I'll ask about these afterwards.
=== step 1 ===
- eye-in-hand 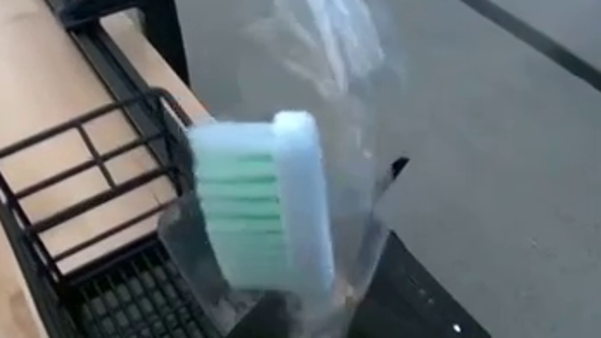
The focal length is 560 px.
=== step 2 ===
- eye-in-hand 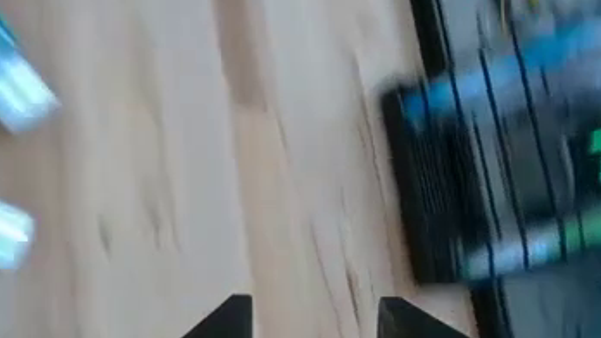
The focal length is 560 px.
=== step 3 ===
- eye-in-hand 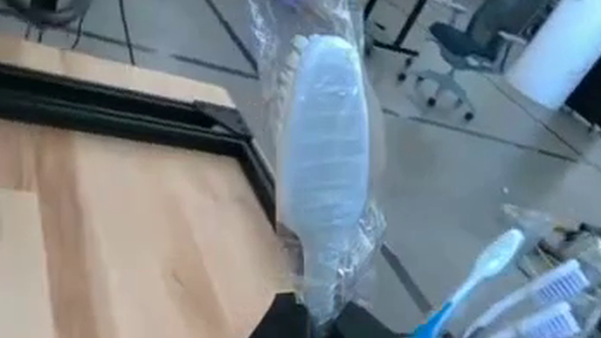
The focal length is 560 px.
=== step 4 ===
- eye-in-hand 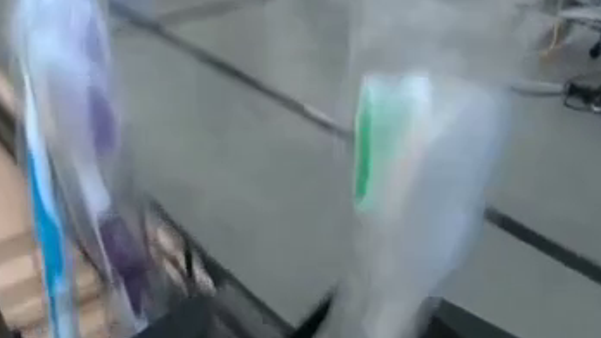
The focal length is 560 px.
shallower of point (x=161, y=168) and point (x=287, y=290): Point (x=287, y=290)
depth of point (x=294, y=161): 205 centimetres
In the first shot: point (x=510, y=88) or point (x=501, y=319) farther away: Point (x=510, y=88)
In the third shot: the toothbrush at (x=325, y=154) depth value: 10 centimetres
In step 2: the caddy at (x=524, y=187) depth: 41 centimetres
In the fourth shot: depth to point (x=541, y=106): 254 centimetres
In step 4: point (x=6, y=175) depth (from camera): 41 centimetres
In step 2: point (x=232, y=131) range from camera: 31 centimetres
